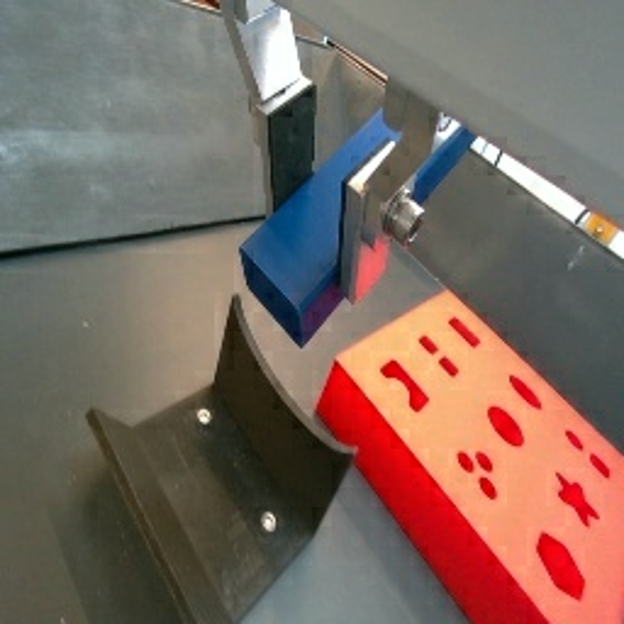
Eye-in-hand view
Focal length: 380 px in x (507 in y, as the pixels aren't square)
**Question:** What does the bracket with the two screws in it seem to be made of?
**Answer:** It seems to be made of dark plastic.

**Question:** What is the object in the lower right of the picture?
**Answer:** A red block with shaped cutouts

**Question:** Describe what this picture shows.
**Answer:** A gripper holds a blue block above a grey surface, near a dark curved holder fixed with screws and a red block with various shapes cut into its top.

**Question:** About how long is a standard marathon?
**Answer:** A marathon is about 42.2 kilometres, or 26.2 miles, long.

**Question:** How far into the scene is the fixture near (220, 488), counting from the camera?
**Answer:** 25.8 centimetres

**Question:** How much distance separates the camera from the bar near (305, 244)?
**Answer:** 13.7 centimetres

